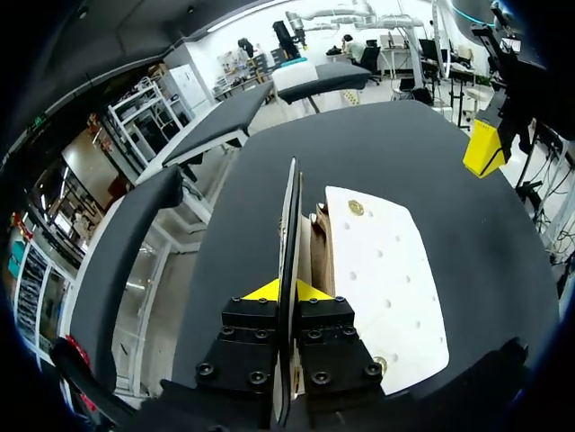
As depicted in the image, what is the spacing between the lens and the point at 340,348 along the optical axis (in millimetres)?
60

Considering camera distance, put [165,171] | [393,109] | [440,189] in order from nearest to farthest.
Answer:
[440,189] < [393,109] < [165,171]

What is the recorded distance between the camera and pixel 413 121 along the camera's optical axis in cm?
42.0

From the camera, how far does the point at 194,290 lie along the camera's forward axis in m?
0.31

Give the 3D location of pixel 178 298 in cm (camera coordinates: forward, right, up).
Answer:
(129.4, -91.3, -70.5)

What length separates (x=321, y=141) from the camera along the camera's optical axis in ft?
1.61

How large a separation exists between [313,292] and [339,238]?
64mm

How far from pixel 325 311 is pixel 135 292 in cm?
215.0

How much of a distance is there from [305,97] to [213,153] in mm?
2195

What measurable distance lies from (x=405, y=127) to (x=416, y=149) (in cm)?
12.0

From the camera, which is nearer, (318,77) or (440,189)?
(440,189)

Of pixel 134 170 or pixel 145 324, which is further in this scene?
pixel 134 170

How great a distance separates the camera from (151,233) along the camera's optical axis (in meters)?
1.45

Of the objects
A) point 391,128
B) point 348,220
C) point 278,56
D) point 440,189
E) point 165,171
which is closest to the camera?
point 348,220

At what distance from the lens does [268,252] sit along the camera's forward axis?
31.4cm

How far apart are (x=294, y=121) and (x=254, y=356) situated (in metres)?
0.74

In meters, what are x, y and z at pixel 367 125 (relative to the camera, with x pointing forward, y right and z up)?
(0.475, 0.231, 0.256)

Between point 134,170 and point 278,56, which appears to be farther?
point 278,56

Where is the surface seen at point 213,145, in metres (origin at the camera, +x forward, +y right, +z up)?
(1.066, -0.459, 0.426)

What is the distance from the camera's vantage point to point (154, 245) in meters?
1.55

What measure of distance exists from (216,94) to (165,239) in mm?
4938

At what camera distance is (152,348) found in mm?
1005

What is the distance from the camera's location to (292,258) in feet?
0.32
